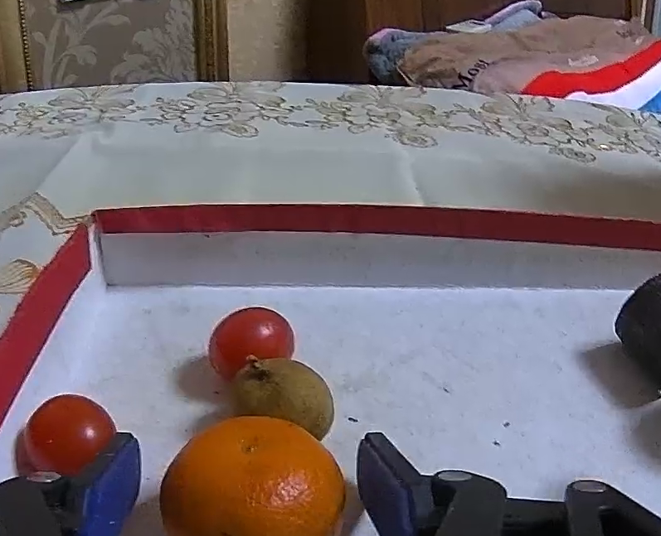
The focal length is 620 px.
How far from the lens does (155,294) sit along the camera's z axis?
9.45 inches

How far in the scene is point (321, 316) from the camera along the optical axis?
23.7cm

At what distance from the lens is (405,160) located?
38.5 cm

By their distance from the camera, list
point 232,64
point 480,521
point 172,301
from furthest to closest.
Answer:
1. point 232,64
2. point 172,301
3. point 480,521

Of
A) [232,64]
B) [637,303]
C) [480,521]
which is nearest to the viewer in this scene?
[480,521]

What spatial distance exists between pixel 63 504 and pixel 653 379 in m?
0.208

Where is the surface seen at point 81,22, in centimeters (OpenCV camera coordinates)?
(-33.9, -35.1, 77.5)

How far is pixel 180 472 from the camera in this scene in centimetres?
12.8

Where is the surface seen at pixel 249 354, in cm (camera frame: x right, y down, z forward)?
(-2.5, 2.6, 18.9)

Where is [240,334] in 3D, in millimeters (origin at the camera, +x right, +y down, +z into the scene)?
(-28, 21, 192)

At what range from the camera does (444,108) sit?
0.493m

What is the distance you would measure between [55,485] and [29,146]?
351 millimetres

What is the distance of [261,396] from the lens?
0.171m

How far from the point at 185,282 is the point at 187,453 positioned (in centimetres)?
12.2

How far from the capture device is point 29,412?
6.58 inches

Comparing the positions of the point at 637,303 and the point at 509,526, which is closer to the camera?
the point at 509,526

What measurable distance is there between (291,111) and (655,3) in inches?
135.54

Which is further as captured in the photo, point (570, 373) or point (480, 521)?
point (570, 373)

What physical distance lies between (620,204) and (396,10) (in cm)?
87.6

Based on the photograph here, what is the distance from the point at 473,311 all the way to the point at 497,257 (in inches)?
1.06

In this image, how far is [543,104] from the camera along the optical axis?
534 millimetres

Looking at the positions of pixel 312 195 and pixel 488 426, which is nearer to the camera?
pixel 488 426

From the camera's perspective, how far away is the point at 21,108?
462 millimetres
